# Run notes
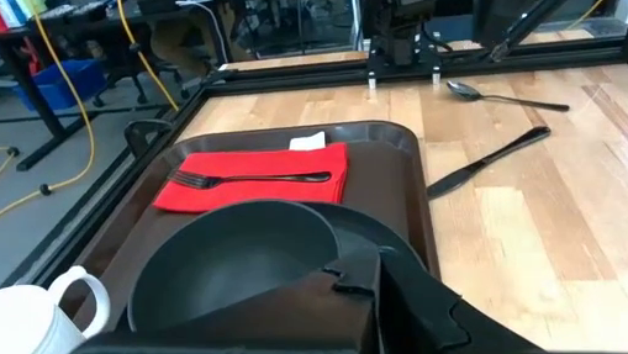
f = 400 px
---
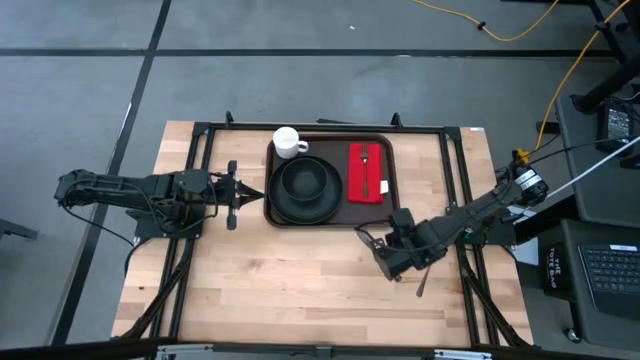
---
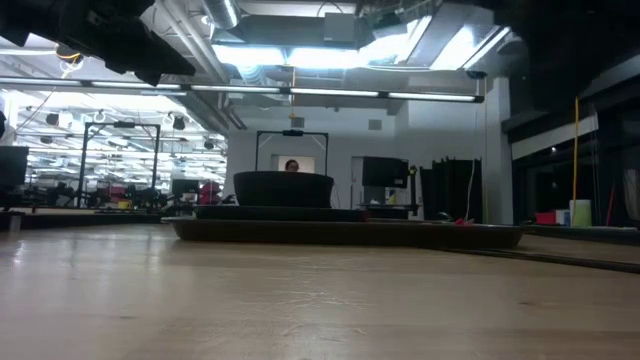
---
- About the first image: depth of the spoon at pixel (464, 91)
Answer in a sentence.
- Along the camera's viewing axis, the spoon at pixel (464, 91) is 59.7 cm out.
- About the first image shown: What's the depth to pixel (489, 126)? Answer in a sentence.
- Along the camera's viewing axis, pixel (489, 126) is 52.6 cm out.
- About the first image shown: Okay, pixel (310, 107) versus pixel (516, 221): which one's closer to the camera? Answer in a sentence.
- Between pixel (310, 107) and pixel (516, 221), the lens is nearest to pixel (516, 221).
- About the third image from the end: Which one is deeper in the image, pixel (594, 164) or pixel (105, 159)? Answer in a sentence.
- Between pixel (105, 159) and pixel (594, 164), the object deeper in the scene is pixel (105, 159).
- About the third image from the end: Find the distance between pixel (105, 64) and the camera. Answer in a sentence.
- Pixel (105, 64) lies at roughly 340.0 cm from the camera.
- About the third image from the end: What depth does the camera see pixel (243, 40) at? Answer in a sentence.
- The distance between the lens and pixel (243, 40) is 239.4 cm.
